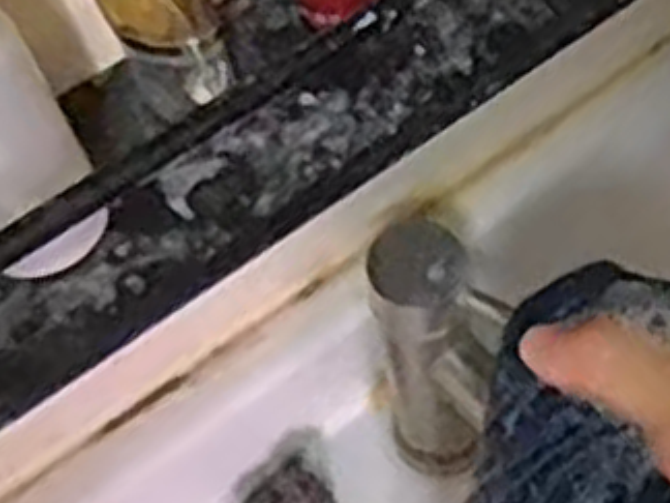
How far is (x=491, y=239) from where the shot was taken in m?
0.77

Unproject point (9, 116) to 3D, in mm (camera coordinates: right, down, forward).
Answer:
(-98, -42, 434)

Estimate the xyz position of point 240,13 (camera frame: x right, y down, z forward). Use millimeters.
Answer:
(-37, -94, 547)

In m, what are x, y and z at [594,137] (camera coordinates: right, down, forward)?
(0.150, -0.065, 0.787)

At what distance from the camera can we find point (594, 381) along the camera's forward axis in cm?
41.2

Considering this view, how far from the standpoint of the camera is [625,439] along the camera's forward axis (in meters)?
0.41

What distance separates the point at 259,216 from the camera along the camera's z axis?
480 millimetres

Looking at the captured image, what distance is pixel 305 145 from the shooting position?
49.4 cm

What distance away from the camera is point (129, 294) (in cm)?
47.4

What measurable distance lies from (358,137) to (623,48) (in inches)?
13.83

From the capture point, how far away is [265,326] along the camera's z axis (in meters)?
0.72

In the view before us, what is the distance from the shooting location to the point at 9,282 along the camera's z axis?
485 millimetres

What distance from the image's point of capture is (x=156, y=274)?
1.563 ft
